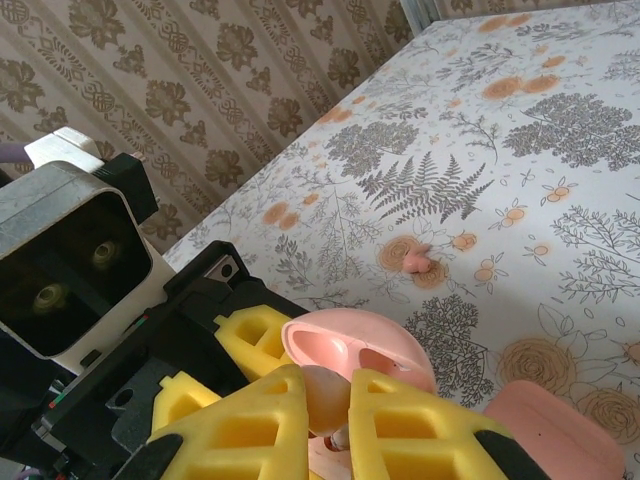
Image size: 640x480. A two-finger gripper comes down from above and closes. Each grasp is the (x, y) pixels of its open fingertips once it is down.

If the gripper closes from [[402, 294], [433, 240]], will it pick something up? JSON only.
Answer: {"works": false, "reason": "slips"}

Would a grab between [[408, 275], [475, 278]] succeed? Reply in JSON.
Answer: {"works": false, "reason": "finger_hits_object"}

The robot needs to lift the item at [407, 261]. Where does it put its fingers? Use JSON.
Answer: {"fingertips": [[395, 266], [446, 263]]}

